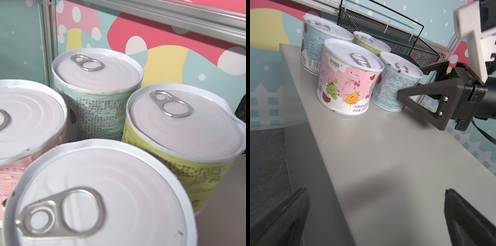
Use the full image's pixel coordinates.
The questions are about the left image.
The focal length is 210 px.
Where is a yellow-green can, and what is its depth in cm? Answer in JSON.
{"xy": [181, 141], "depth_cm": 11.8}
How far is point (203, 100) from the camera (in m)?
0.147
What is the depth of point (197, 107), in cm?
14.2
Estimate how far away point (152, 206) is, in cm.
7.8
